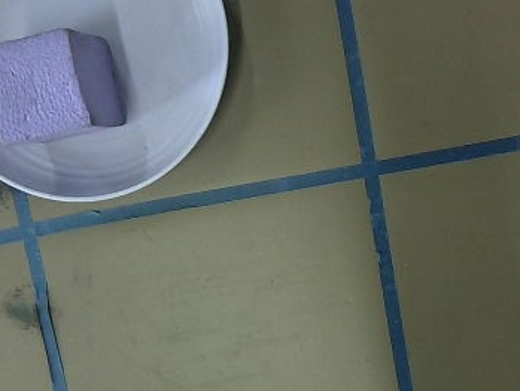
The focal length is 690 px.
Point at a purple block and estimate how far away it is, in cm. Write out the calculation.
Position in the image: (48, 82)
Opposite edges: (40, 34), (64, 136)
Apparent span = sqrt((64 - 40)^2 + (136 - 34)^2) = 105 px
Physical span: about 5.9 cm
Distance from the camera = focal length * physical span / apparent span = 690 * 5.9 / 105 = 38.8 cm
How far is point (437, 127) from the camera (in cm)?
45.4
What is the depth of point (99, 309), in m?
0.480
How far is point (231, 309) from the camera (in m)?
0.475
